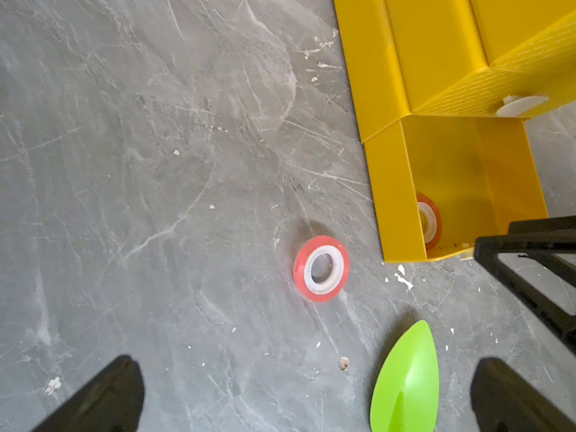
to get to the green plastic trowel blade, which way does the gripper go and how far on each axis
(in centimeters)
Travel 9.4 centimeters right, 21.7 centimeters down and 13.8 centimeters forward.
